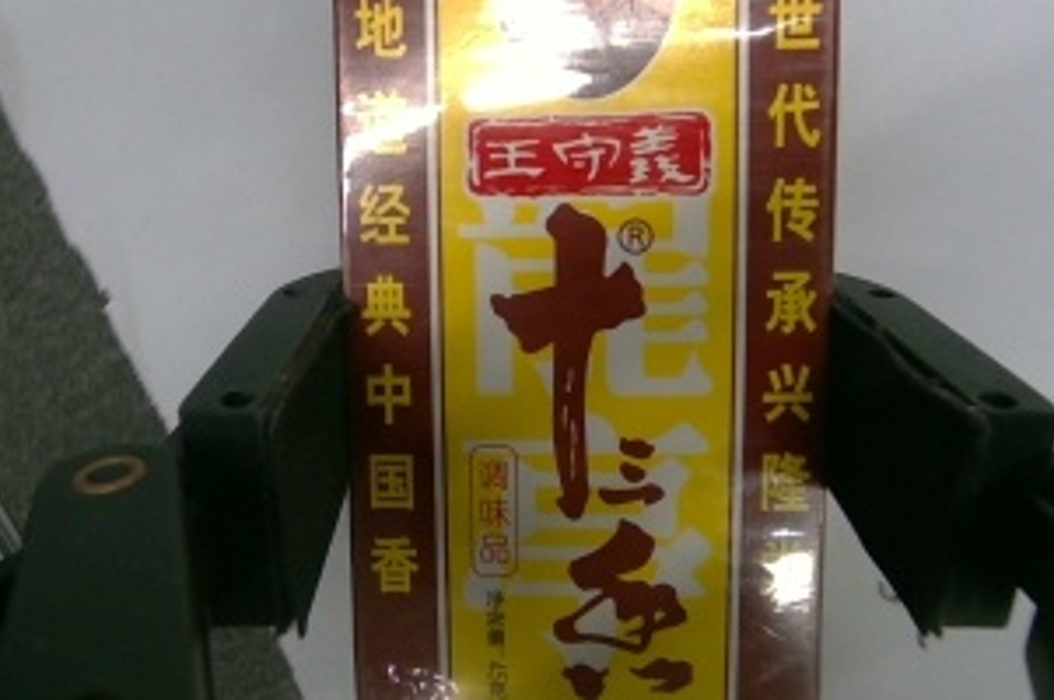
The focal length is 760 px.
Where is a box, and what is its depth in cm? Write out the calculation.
Location: (586, 1)
Opposite edges: (348, 280), (831, 280)
Span in the image = 831 - 348 = 483 px
True span ≈ 5.2 cm
Distance = focal length * true span / span in the image = 760 * 5.2 / 483 = 8.2 cm
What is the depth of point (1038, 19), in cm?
10.9
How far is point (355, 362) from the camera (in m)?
0.08
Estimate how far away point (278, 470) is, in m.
0.07
